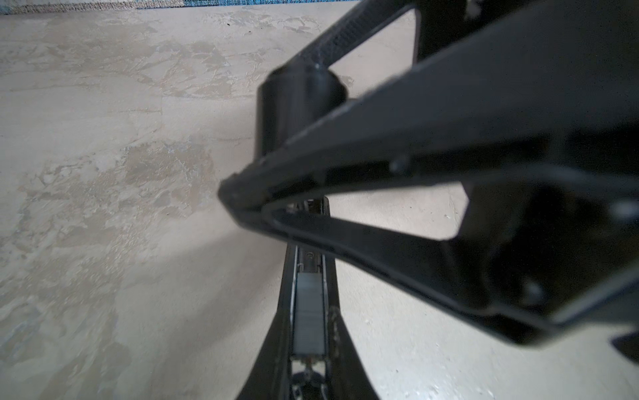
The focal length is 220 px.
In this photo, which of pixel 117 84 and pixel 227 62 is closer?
pixel 117 84

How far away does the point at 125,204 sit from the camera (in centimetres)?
18.6

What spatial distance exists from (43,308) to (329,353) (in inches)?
7.91

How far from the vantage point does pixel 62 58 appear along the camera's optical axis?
0.243 m

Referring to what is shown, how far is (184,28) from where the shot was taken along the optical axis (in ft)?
0.984

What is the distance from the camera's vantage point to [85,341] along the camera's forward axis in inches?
5.69

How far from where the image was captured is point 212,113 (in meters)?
0.244

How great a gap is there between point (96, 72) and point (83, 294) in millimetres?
221

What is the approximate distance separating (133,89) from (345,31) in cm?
26.2

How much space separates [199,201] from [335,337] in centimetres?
17.0

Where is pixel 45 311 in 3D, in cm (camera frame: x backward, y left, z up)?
(-14.8, 17.3, -7.4)

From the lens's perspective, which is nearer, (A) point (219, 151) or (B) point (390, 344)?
(B) point (390, 344)

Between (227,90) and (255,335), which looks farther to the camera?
(227,90)

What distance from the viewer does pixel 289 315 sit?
0.254ft

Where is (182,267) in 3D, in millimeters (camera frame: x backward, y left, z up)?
(-173, 96, -54)

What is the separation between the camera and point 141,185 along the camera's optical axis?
195 millimetres

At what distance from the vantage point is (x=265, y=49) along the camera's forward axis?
0.309 meters
